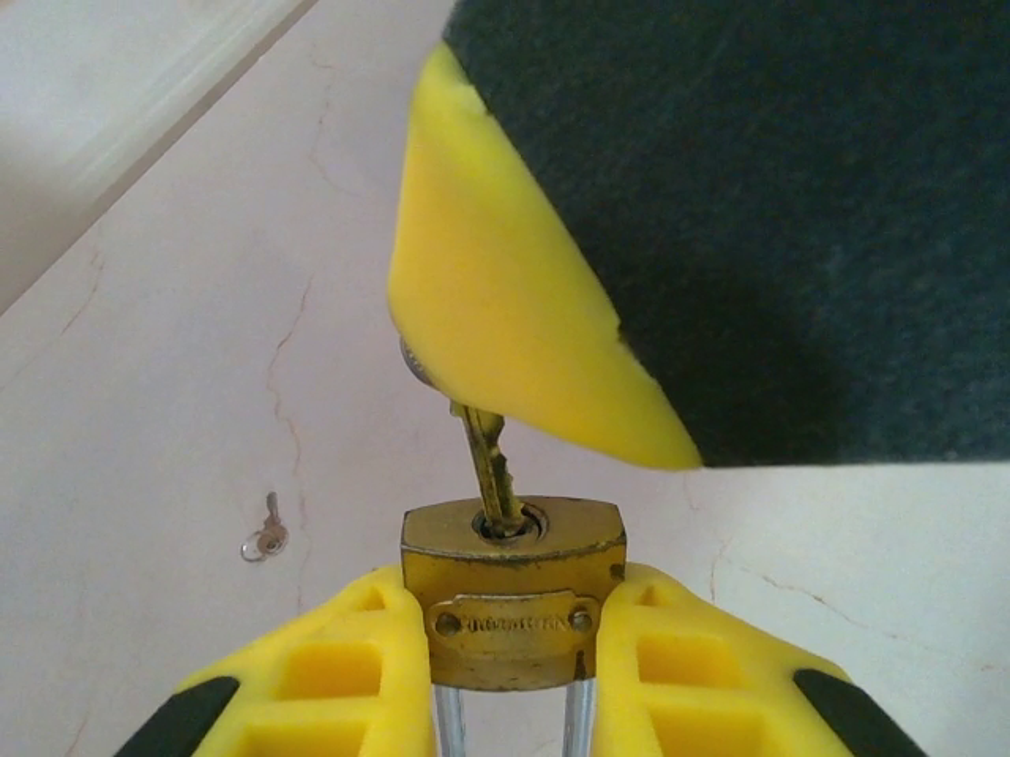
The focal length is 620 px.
How broad is the brass padlock @ [510, 606]? A rough figure will do.

3 cm.

